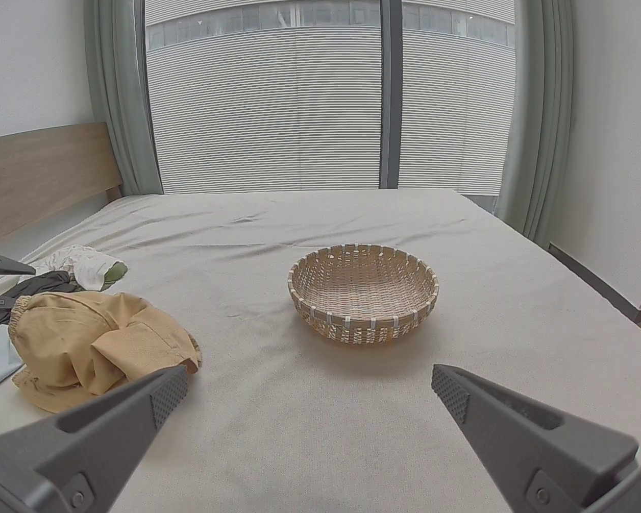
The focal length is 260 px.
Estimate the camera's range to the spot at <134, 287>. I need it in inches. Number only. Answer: 23.0
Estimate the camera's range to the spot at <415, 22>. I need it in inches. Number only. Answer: 39.3
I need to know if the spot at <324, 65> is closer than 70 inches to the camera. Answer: Yes.
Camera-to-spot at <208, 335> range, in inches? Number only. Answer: 18.2
